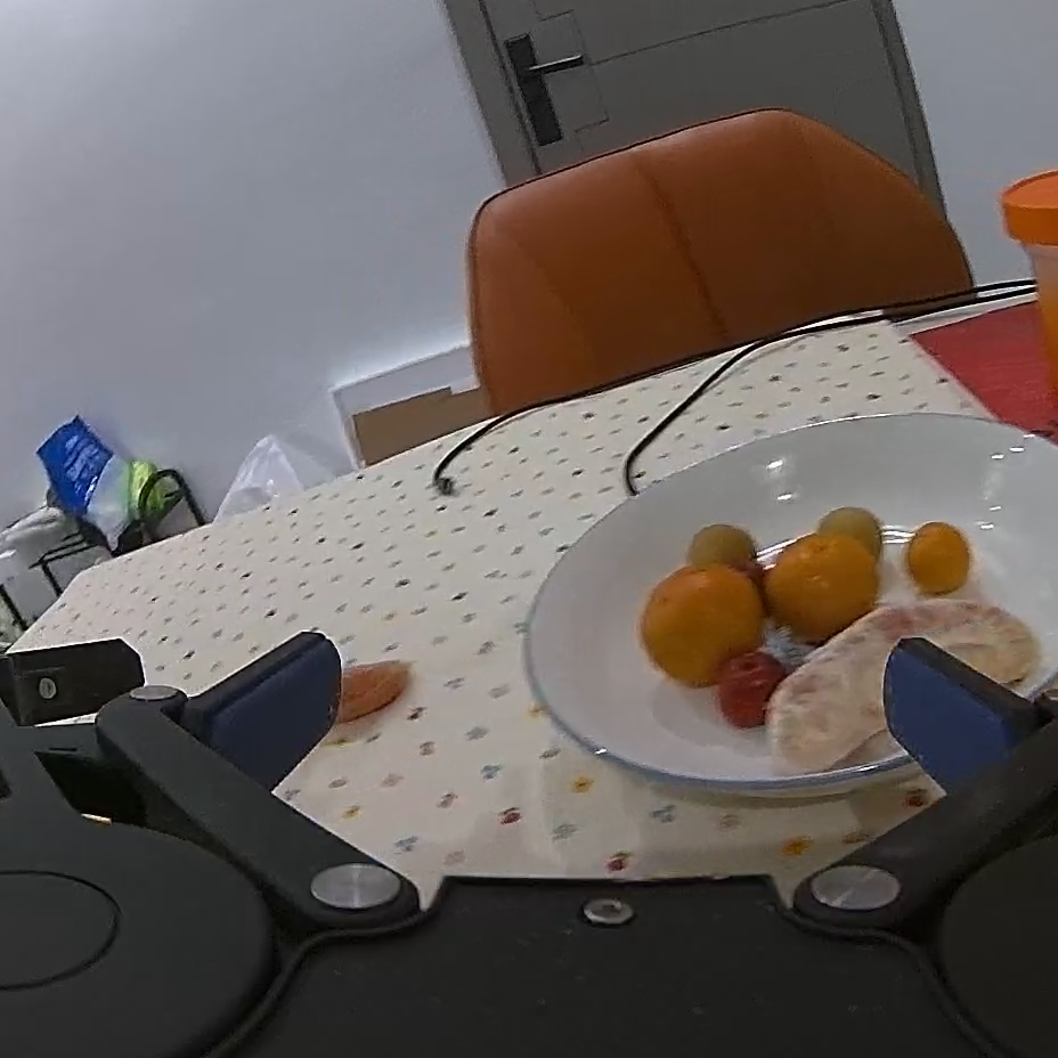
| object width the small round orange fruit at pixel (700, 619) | 42 millimeters |
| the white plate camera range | 274 millimeters |
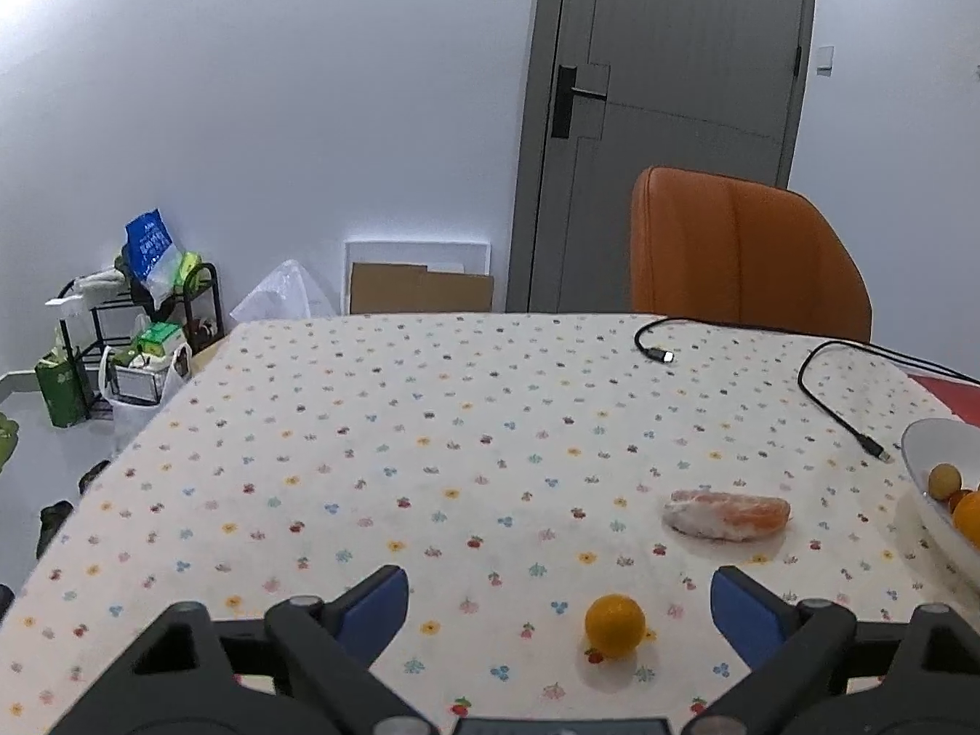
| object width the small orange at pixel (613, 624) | 24 millimeters |
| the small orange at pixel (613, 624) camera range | 198 millimeters |
